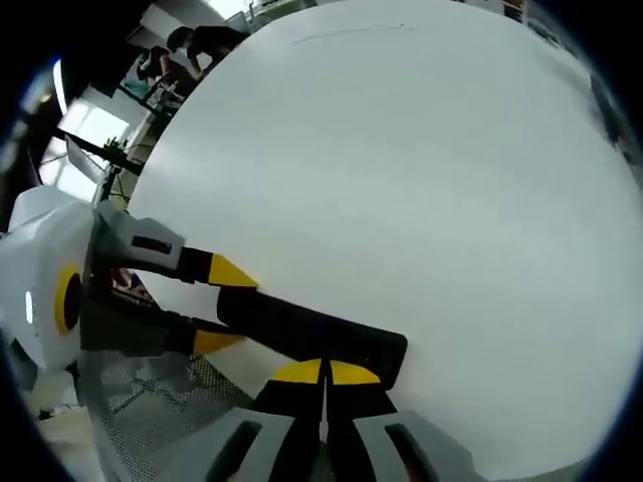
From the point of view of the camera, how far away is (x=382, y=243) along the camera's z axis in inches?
5.46

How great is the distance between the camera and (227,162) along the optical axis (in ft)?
0.746

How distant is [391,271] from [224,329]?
134 millimetres

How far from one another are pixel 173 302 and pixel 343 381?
0.809 feet

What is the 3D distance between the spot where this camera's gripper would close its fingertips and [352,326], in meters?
0.013

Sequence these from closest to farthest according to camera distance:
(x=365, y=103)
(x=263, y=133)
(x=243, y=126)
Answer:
(x=365, y=103)
(x=263, y=133)
(x=243, y=126)

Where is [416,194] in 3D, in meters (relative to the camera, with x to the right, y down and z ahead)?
(0.066, -0.045, 0.135)

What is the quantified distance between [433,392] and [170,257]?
193mm

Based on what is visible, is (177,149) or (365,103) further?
(177,149)

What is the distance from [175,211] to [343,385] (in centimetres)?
32.4

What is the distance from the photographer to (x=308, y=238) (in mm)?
160

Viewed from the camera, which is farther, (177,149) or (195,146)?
(177,149)

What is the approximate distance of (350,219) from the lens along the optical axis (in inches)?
5.94

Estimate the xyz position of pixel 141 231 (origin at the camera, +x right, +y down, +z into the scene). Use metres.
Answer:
(-0.112, -0.016, 0.094)

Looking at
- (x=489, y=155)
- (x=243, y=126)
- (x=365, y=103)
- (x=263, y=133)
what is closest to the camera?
(x=489, y=155)

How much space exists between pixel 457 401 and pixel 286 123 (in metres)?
0.299

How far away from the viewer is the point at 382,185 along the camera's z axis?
146 millimetres

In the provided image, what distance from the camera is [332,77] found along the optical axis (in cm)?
19.5

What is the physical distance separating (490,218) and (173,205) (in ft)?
1.288

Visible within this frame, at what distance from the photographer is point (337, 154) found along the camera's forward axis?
167mm

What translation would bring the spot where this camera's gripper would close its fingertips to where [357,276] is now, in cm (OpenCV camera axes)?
(1.2, -4.2, 1.3)

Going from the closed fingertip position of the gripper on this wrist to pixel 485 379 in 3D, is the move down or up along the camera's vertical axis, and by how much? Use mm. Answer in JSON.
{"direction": "down", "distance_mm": 26}

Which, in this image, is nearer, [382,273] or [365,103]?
[382,273]

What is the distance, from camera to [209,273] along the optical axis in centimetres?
13.0

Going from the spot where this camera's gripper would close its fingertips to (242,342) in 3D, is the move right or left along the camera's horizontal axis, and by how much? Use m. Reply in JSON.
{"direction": "left", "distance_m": 0.082}

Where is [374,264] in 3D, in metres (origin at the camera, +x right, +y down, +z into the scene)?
(0.034, 0.005, 0.138)

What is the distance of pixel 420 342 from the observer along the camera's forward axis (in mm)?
116
